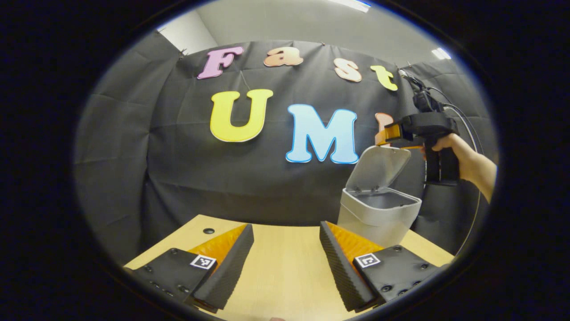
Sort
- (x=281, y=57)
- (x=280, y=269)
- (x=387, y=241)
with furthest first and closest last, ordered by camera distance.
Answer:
(x=281, y=57) > (x=280, y=269) > (x=387, y=241)

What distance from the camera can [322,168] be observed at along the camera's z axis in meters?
0.720

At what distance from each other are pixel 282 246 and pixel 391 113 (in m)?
1.144

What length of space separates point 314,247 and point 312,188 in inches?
13.38

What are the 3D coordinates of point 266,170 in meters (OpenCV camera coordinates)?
(-0.084, 0.034, 0.716)

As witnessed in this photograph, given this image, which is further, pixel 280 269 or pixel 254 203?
pixel 254 203

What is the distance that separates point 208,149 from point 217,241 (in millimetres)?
724

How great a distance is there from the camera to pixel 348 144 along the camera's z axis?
71.7 centimetres

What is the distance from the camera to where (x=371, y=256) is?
61mm

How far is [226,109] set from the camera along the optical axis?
0.693 m

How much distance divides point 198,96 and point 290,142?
2.241 feet

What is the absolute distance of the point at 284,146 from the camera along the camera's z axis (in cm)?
71.4

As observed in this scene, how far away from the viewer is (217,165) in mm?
709

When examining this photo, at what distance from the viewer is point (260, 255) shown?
458 mm

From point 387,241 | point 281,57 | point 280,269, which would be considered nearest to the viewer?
point 387,241

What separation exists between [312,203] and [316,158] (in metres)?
0.270

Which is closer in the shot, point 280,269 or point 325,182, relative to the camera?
point 280,269

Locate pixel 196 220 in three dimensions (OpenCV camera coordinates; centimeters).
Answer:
(-51.0, 36.8, 66.4)

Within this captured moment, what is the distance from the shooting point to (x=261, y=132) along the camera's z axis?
0.708m

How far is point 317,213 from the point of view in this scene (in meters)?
0.734

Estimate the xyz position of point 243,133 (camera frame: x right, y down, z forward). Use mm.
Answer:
(-205, -184, 707)

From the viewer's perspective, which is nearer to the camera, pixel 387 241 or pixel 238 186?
pixel 387 241

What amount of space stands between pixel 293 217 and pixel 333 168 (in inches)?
14.81
